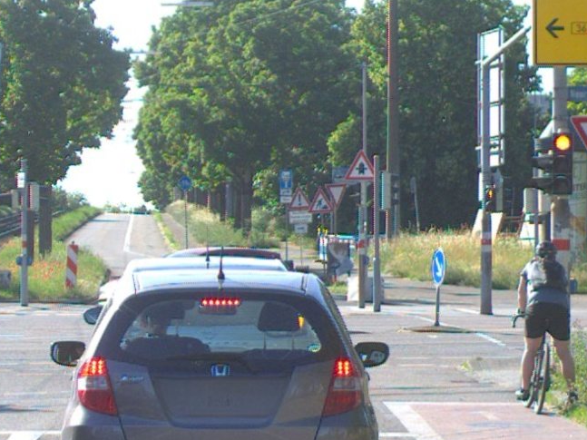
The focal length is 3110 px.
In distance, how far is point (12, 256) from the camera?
218 feet

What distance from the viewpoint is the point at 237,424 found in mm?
16059

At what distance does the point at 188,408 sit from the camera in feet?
52.8

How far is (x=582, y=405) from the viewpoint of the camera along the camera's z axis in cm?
3213
